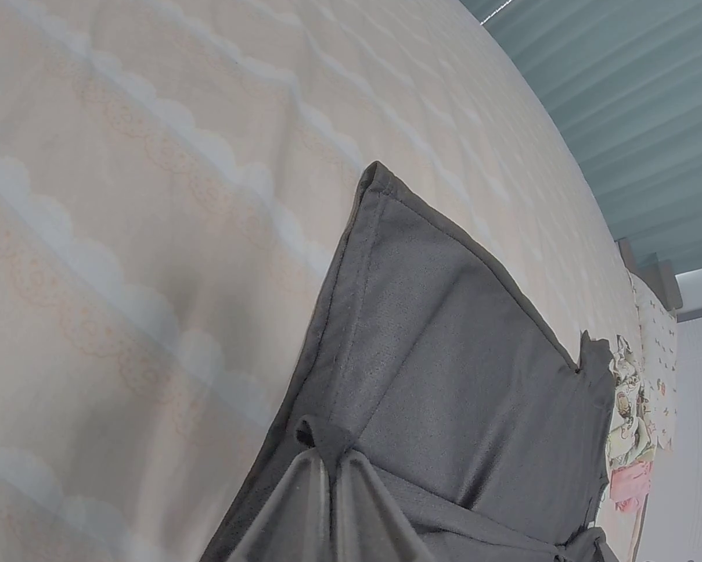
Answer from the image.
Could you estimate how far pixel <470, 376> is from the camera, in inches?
7.9 in
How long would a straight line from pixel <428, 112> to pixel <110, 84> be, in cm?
27.3 cm
